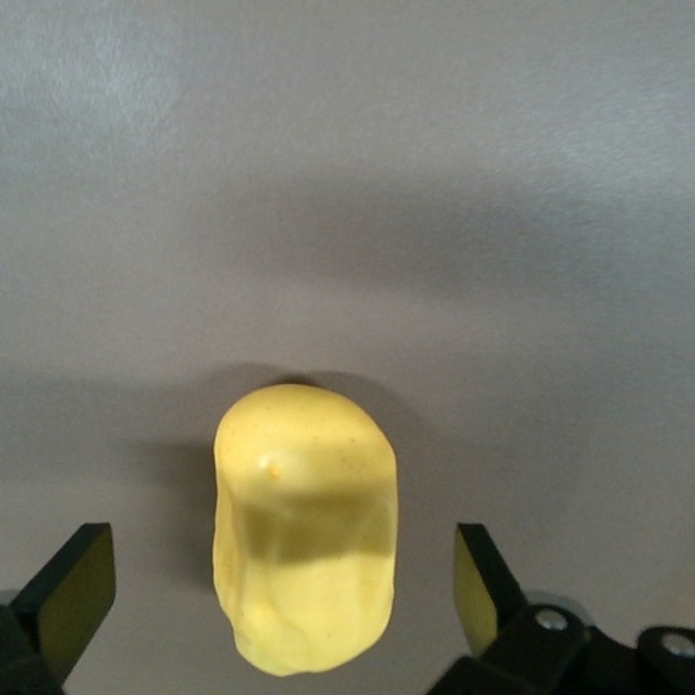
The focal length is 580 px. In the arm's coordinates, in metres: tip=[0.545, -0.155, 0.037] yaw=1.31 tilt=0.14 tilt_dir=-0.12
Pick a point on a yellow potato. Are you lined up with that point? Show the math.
Yellow potato: pixel (305, 534)
Spot straight below the gripper: (285, 561)
Gap right in the picture: about 0.007 m
Gap up in the picture: about 0.020 m
Picture right, in the arm's axes = (cos(yaw), sin(yaw)) = (cos(1.31), sin(1.31)) = (0.258, 0.966)
Picture up, in the arm's axes = (-sin(yaw), cos(yaw)) = (-0.966, 0.258)
Move = gap right * picture right + gap up * picture up = 0.007 * (0.258, 0.966) + 0.020 * (-0.966, 0.258) = (-0.018, 0.012) m
Goal = tip + move = (0.545, -0.155) + (-0.018, 0.012) = (0.527, -0.143) m
Distance to move = sqrt((-0.018)^2 + 0.012^2) = 0.022 m
Lined up (within 0.02 m)? 0.022 >= 0.02, so no
